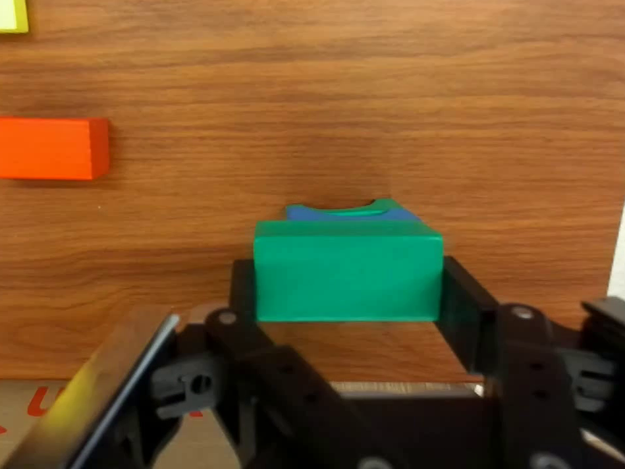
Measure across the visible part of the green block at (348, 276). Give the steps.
Physical size ≈ 3.4 cm
Edge pixels: (348, 221), (348, 321)
Apparent size = 321 − 221 = 100 px
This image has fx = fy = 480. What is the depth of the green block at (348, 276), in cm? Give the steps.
Depth = focal length × physical size ÷ apparent size = 480 × 3.4 ÷ 100 = 16.3 cm
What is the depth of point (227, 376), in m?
0.115
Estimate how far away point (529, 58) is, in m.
0.253
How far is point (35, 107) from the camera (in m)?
0.266
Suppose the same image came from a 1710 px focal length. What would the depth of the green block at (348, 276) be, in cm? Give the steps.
Depth = focal length × physical size ÷ apparent size = 1710 × 3.4 ÷ 100 = 58.1 cm
